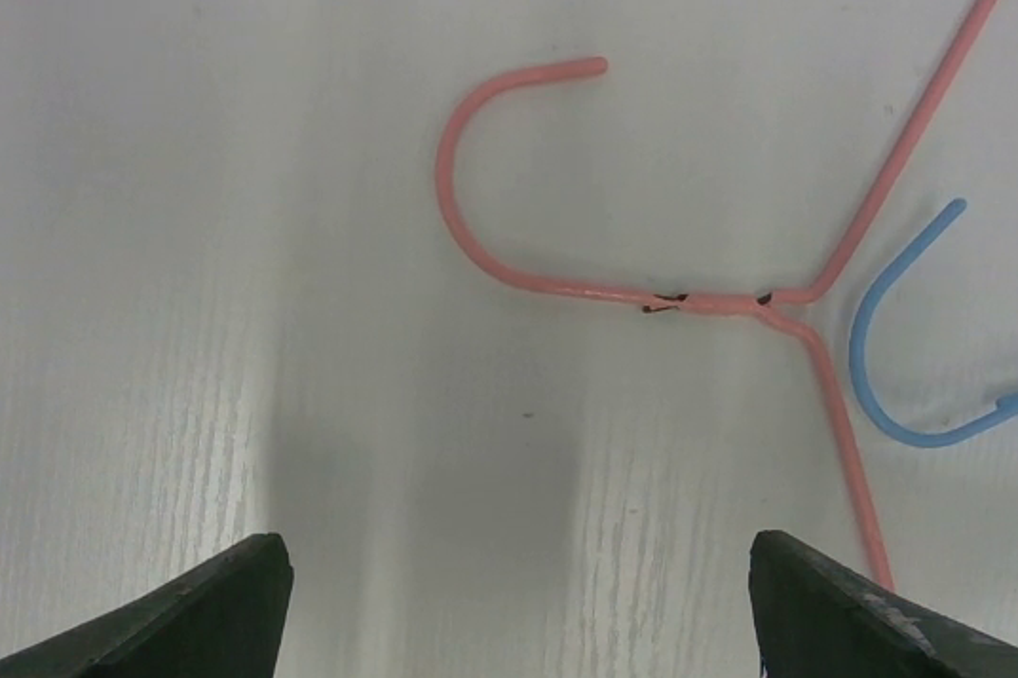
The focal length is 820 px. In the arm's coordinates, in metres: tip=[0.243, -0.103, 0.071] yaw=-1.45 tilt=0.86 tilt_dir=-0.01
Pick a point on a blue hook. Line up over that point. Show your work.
Blue hook: at (929, 439)
Where the gripper would land: (481, 516)
Gap right in the image ≈ 0.124 m
Gap up in the image ≈ 0.018 m
Image right, in the arm's axes = (cos(yaw), sin(yaw)) = (cos(-1.45), sin(-1.45)) = (0.121, -0.993)
Image up, in the arm's axes = (-sin(yaw), cos(yaw)) = (0.993, 0.121)
Move = gap right × image right + gap up × image up = 0.124 × (0.121, -0.993) + 0.018 × (0.993, 0.121) = (0.033, -0.121) m
Target = tip + move = (0.243, -0.103) + (0.033, -0.121) = (0.276, -0.224) m
Length of the move = √(0.033² + (-0.121)²) = 0.125 m
Lined up before moving (within 0.02 m)? 0.125 ≥ 0.02, so no
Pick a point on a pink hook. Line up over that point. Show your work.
Pink hook: at (447, 194)
Where the gripper would land: (481, 516)
Gap right in the image ≈ -0.009 m
Gap up in the image ≈ 0.080 m
Image right, in the arm's axes = (cos(yaw), sin(yaw)) = (cos(-1.45), sin(-1.45)) = (0.121, -0.993)
Image up, in the arm's axes = (-sin(yaw), cos(yaw)) = (0.993, 0.121)
Move = gap right × image right + gap up × image up = -0.009 × (0.121, -0.993) + 0.080 × (0.993, 0.121) = (0.078, 0.019) m
Target = tip + move = (0.243, -0.103) + (0.078, 0.019) = (0.321, -0.084) m
Length of the move = √(0.078² + 0.019²) = 0.080 m
Lined up before moving (within 0.02 m)? 0.080 ≥ 0.02, so no
